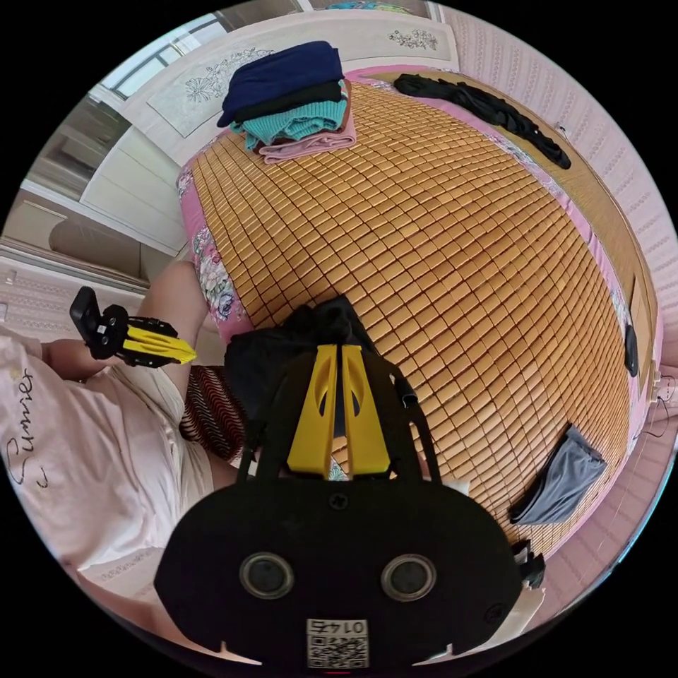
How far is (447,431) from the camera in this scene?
1.028ft

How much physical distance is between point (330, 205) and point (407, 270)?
9.21 inches

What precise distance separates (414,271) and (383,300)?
0.09 metres

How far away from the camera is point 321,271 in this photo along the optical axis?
0.39m

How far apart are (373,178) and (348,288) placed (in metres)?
0.30

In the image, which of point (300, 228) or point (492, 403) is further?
point (300, 228)

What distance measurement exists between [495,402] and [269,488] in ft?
1.36

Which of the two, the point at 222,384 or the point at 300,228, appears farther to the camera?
the point at 222,384

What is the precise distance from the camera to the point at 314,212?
0.40m

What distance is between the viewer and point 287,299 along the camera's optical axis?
1.289ft

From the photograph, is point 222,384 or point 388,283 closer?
point 388,283

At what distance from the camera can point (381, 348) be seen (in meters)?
0.35

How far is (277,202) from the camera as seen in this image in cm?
41.7

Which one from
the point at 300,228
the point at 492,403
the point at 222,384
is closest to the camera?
the point at 492,403

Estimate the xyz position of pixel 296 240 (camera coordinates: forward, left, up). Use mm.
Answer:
(400, 90, 231)

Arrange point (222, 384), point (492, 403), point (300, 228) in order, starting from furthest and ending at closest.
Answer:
point (222, 384), point (300, 228), point (492, 403)

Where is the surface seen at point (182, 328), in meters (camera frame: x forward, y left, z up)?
(0.463, 0.439, 0.047)

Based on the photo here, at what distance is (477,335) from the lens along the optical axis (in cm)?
32.0

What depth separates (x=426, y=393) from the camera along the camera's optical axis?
33.0cm

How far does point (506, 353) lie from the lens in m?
0.30

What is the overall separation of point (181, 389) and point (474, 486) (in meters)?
0.78

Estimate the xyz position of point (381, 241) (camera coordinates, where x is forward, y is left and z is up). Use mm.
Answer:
(365, -92, 209)

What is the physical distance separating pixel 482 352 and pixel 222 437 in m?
0.74
